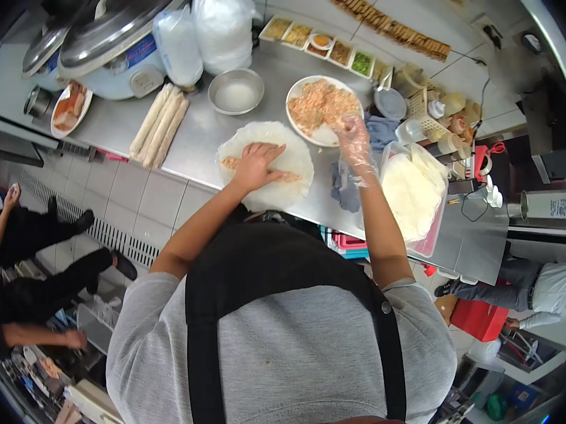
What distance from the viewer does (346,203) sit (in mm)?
598

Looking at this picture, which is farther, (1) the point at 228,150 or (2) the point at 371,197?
(1) the point at 228,150

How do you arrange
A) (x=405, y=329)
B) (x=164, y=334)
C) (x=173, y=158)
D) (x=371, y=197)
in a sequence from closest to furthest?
1. (x=164, y=334)
2. (x=405, y=329)
3. (x=371, y=197)
4. (x=173, y=158)

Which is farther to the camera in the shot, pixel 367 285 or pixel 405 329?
pixel 367 285

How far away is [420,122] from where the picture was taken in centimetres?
55.0

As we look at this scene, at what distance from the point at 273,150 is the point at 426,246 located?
0.59m

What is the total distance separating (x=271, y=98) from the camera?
0.60 meters

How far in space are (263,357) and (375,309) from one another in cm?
13.2

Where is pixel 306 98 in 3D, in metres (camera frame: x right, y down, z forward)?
(0.061, -0.300, 0.516)

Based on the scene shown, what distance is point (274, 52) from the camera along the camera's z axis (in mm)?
584

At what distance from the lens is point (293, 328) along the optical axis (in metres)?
0.18

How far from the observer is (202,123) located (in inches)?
21.60

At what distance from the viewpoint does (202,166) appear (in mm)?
546

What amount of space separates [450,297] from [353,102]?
2199 mm

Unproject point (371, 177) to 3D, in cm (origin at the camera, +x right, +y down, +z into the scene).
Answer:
(18.6, -7.2, 42.6)

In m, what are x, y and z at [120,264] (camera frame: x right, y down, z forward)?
(-1.152, 0.370, 1.191)

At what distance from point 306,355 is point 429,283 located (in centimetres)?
192.4

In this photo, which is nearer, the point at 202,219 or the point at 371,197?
the point at 202,219

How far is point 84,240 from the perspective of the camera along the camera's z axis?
3.716ft

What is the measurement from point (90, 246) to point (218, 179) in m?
1.47

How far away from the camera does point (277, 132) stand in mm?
573

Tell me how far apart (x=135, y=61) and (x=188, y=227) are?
1.454 feet

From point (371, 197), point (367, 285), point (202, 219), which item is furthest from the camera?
point (371, 197)
